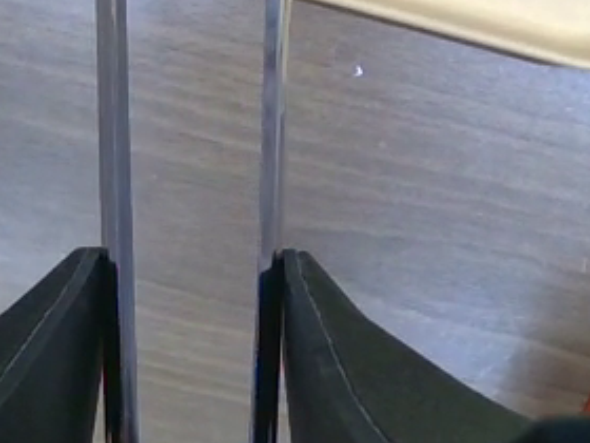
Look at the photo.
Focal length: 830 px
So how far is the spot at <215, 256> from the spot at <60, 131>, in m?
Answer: Best guess: 0.060 meters.
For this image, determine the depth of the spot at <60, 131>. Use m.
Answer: 0.239 meters from the camera.
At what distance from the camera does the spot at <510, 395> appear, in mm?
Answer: 271 millimeters.
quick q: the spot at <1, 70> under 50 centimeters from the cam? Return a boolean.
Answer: true
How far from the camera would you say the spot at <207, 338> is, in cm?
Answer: About 25.8 centimeters from the camera.
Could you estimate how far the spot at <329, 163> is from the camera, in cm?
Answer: Around 24.8 centimeters.
